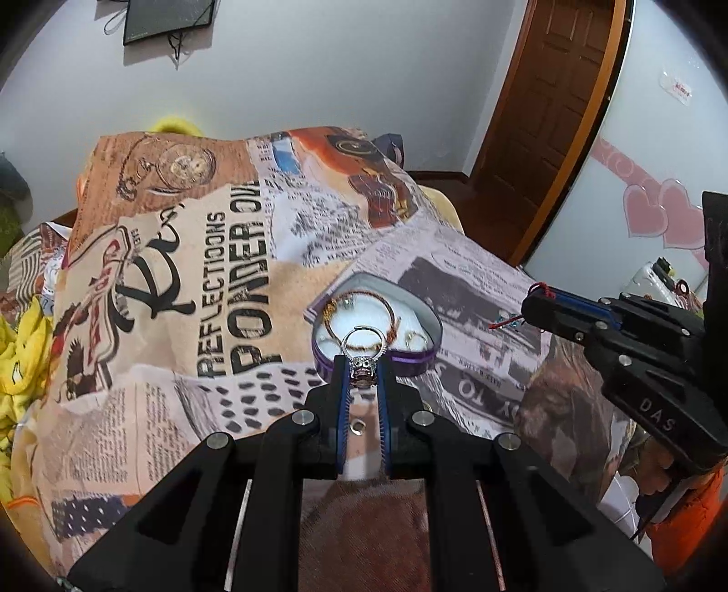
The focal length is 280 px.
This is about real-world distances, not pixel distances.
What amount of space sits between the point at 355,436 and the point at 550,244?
126.5 centimetres

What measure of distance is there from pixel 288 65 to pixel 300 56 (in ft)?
0.252

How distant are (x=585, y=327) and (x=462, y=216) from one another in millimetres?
1782

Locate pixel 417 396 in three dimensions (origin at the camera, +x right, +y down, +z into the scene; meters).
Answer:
(0.019, 0.037, 0.094)

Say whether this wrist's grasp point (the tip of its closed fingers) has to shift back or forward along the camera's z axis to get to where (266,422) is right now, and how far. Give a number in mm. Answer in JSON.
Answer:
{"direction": "forward", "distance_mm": 32}

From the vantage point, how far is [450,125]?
1674mm

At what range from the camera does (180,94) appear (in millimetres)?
783

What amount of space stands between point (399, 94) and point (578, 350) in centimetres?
163.6

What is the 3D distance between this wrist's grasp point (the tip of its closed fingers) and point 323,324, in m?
0.094

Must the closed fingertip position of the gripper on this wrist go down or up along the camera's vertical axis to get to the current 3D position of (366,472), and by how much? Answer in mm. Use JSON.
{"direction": "down", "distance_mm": 82}

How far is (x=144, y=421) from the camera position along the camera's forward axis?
0.397 feet

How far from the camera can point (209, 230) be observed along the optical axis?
11.07 inches

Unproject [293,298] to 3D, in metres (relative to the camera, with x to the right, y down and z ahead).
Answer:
(-0.069, 0.005, 0.262)

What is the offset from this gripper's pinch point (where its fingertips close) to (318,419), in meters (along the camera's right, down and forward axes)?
(-0.014, 0.003, -0.053)

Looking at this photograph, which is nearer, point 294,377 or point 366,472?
point 366,472

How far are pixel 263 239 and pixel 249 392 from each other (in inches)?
6.92

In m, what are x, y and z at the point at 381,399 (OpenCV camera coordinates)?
(0.006, 0.036, 0.091)

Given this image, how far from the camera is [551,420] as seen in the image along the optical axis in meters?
0.185

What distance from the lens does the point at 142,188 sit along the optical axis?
0.351 metres

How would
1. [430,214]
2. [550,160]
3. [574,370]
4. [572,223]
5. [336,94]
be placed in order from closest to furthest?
[574,370] → [430,214] → [572,223] → [336,94] → [550,160]

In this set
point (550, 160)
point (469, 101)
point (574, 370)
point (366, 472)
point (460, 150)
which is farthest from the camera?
point (460, 150)

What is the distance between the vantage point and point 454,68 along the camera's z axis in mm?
1300

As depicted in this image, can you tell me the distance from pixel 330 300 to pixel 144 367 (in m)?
0.161

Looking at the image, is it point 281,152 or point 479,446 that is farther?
point 281,152

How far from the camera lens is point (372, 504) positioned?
139mm

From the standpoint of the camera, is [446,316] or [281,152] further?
[281,152]

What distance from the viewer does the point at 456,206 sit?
1.798 metres
